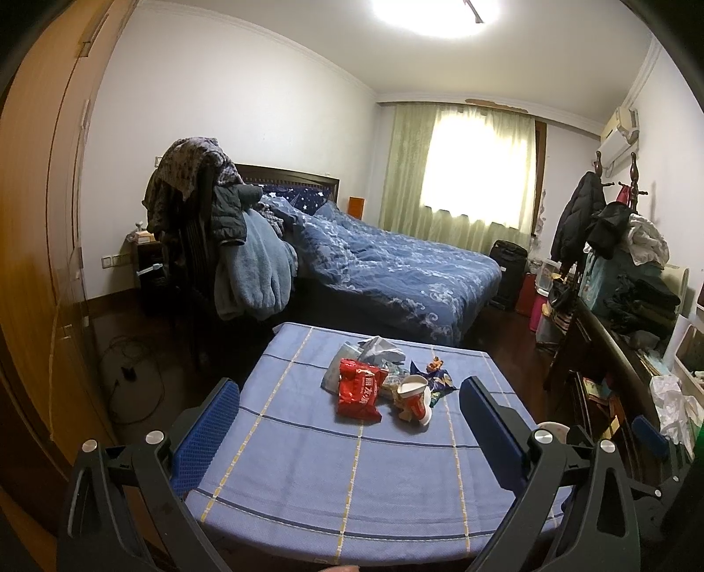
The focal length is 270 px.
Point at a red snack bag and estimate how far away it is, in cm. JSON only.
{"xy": [360, 380], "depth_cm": 43.8}
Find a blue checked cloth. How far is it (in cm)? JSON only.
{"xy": [302, 481], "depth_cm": 29.0}
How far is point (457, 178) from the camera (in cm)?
300.7
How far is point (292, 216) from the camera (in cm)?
107.9
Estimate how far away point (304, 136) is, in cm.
254.1
